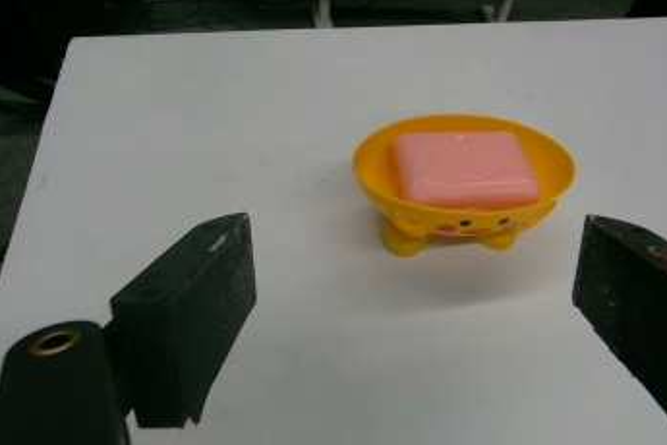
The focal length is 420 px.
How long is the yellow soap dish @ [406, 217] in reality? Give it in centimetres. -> 12.2
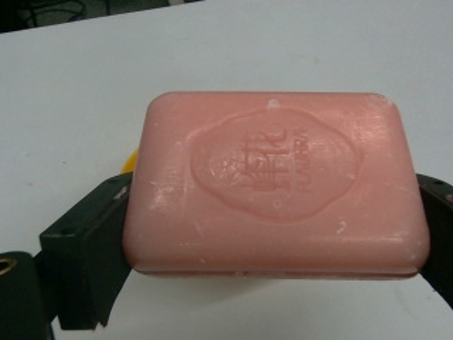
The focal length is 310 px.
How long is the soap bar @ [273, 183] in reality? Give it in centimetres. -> 7.3
